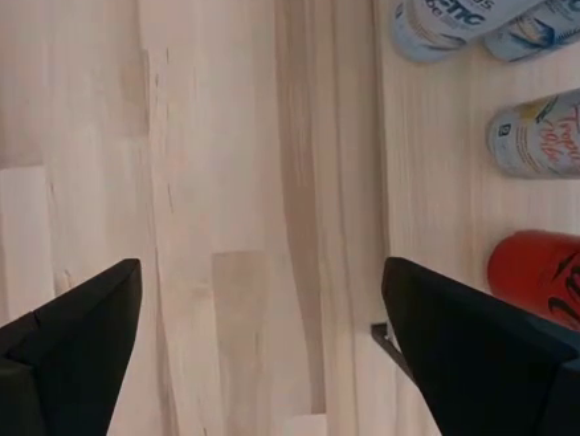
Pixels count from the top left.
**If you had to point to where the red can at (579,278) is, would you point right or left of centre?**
right

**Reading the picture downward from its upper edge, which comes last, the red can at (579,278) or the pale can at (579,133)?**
the red can

